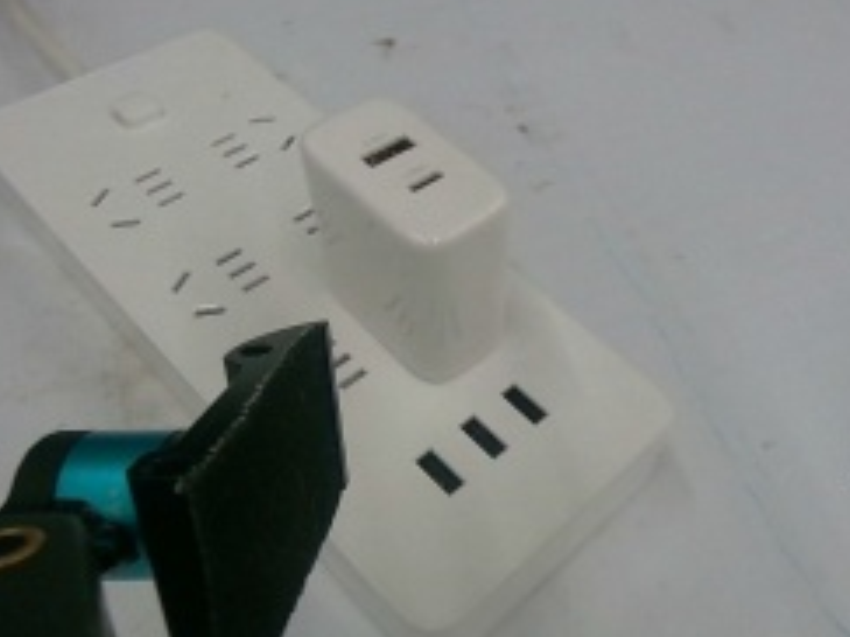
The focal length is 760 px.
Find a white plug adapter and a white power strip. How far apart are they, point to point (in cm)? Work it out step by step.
White plug adapter: at (411, 204), depth ≈ 15.7 cm
White power strip: at (148, 155), depth ≈ 22.5 cm
Difference in the image plane ≈ 9.6 cm
Depth difference = 22.5 - 15.7 = 6.8 cm
Straight-line distance = sqrt(difference in the image plane^2 + depth difference^2) = sqrt(9.6^2 + 6.8^2) = 11.8 cm
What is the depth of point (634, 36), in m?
0.334
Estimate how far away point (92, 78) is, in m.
0.240
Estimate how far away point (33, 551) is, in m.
0.067
